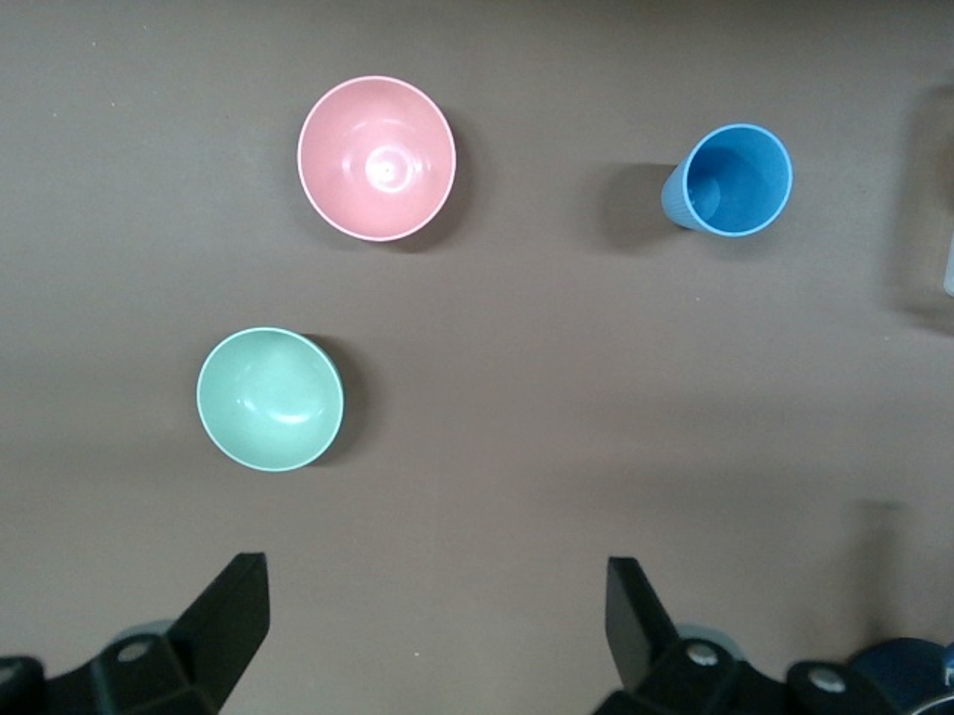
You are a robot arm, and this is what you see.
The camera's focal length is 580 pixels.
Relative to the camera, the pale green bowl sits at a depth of 575 millimetres.
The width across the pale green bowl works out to 132 millimetres.
